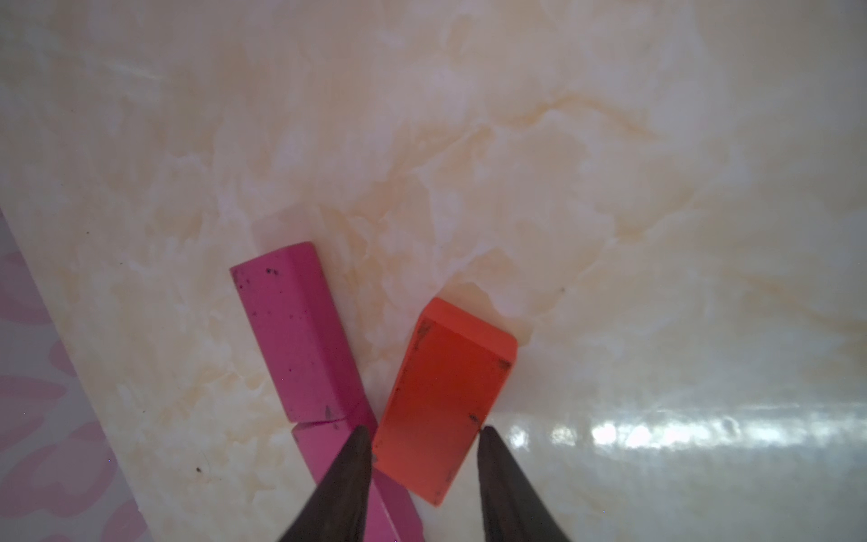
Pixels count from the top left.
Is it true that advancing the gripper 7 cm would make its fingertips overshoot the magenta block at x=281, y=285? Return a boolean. true
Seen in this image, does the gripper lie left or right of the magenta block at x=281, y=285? right
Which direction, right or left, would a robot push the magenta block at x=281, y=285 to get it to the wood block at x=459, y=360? right
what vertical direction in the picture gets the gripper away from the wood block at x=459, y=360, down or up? down
